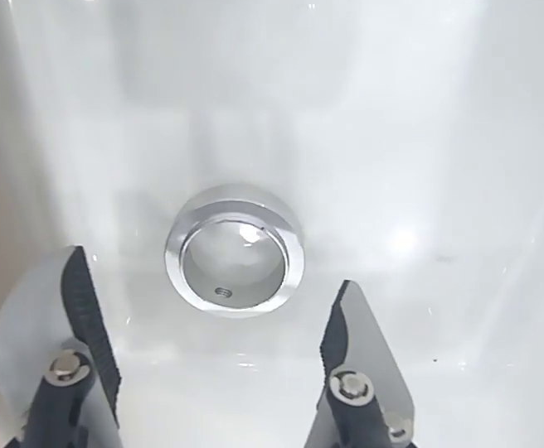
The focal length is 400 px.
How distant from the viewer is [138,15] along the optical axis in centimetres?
11.5

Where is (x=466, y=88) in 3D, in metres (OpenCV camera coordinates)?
(0.056, -0.039, 0.130)

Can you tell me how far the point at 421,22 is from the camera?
4.79 inches

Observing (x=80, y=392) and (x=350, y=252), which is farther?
(x=350, y=252)

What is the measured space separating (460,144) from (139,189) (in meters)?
0.105

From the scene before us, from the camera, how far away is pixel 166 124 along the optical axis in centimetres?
12.8

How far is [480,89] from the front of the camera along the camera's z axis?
130 millimetres

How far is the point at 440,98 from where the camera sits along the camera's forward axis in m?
0.131

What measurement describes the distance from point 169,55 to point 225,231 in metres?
0.056

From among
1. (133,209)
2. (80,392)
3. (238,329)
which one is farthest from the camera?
(238,329)

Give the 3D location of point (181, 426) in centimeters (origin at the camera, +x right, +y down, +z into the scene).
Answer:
(-4.6, 10.3, 18.7)

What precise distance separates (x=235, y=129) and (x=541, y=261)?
0.402ft

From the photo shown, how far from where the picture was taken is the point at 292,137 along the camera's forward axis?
132mm

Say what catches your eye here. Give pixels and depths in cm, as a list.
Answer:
- metal collar (231,250): 14.1 cm

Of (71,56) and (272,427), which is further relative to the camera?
(272,427)

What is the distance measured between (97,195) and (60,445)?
9.2 centimetres

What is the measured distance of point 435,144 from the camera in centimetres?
13.7

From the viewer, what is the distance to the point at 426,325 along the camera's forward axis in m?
0.169
